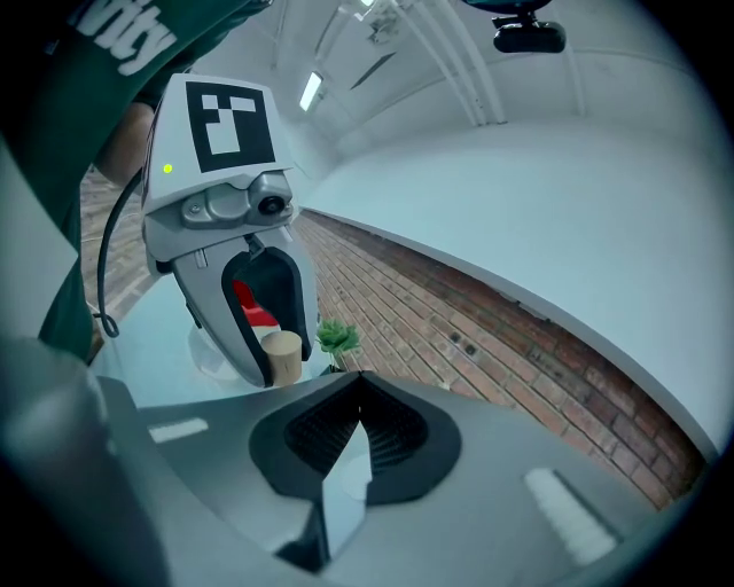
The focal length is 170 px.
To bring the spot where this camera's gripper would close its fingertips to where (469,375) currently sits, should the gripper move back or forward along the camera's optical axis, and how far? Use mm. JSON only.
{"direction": "forward", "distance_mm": 383}

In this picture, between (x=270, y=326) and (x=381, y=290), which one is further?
(x=381, y=290)

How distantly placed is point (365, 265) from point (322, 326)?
0.71m

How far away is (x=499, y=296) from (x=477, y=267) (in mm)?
148

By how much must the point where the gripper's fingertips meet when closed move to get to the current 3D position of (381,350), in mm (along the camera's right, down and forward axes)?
(83, 226, 648)

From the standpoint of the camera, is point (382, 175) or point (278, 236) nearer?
point (278, 236)

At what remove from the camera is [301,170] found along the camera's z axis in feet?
10.94

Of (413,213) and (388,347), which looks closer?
(388,347)

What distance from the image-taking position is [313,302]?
0.15m

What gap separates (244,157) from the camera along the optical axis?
2.80 inches

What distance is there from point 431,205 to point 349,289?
70.6 centimetres

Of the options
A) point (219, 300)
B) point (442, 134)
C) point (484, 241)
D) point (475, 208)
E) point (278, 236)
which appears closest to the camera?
point (219, 300)

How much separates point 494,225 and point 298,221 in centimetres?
368.2

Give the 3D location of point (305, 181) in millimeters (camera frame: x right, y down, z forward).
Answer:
(-1338, -2435, 3474)

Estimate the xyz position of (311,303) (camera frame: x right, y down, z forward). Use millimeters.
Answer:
(-46, 13, 147)

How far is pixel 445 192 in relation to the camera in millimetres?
839

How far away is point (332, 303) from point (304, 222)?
2.48m

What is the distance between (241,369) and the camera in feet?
0.31

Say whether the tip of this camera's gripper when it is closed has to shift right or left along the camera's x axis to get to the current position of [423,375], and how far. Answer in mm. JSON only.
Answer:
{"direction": "right", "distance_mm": 226}

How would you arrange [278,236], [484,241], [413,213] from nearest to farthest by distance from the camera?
[278,236] < [484,241] < [413,213]

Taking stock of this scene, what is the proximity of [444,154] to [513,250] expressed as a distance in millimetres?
1088

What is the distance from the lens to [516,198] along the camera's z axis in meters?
0.53

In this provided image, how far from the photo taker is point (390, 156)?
173.4 cm

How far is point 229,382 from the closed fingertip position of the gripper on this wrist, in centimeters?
40.5

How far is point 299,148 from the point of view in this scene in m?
3.11

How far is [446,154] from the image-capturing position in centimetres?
104.6

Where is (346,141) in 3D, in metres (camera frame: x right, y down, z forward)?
(-0.368, -3.083, 2.984)
